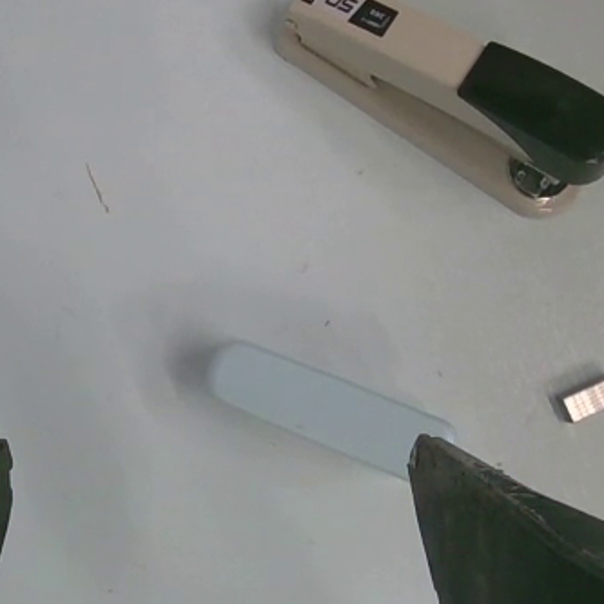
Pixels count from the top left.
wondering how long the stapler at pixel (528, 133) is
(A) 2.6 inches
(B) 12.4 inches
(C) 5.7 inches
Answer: C
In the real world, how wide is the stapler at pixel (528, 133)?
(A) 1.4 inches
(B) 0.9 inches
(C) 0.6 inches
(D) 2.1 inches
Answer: D
